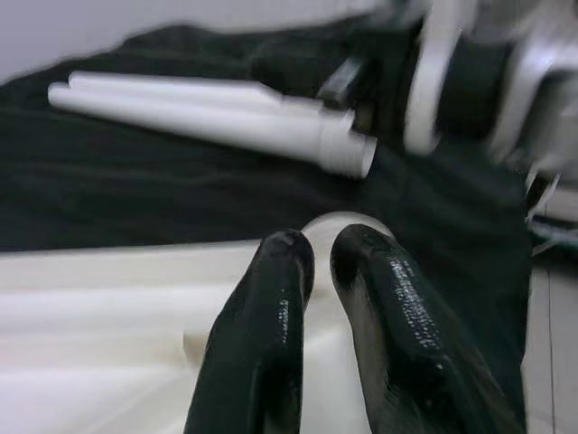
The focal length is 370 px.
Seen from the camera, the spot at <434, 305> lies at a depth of 63 millimeters.
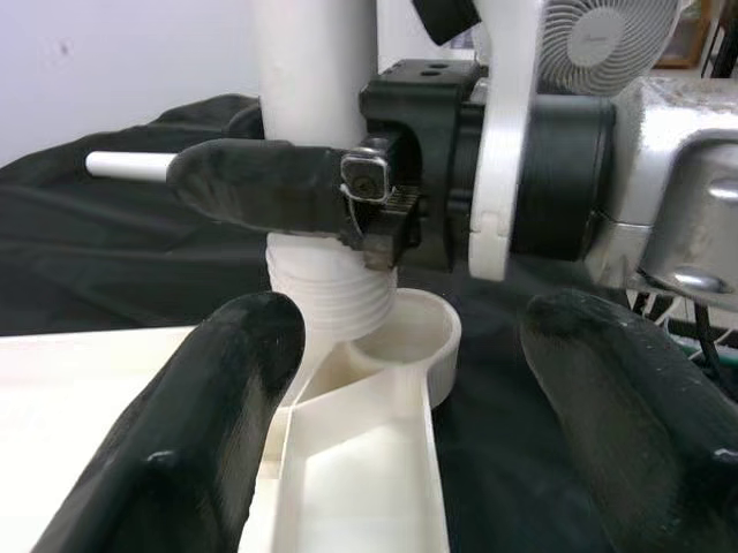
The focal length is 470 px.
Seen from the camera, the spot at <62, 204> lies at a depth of 392 millimeters.
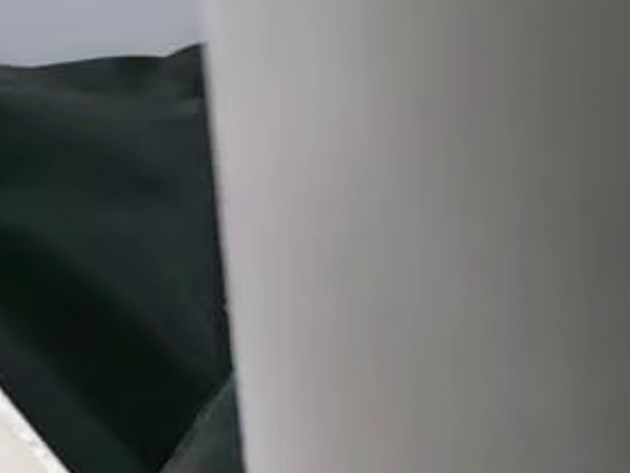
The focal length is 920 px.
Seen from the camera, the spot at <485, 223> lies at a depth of 52 millimeters.
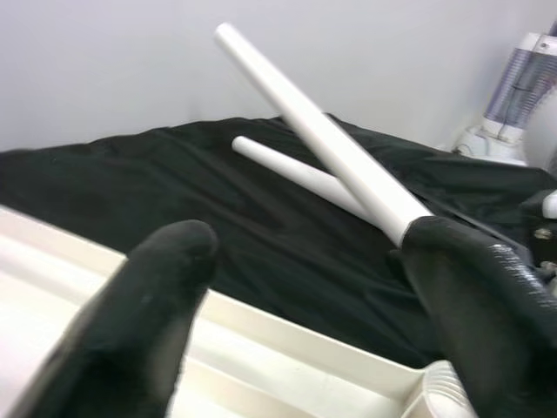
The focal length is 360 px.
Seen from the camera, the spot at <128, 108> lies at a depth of 458 millimeters.
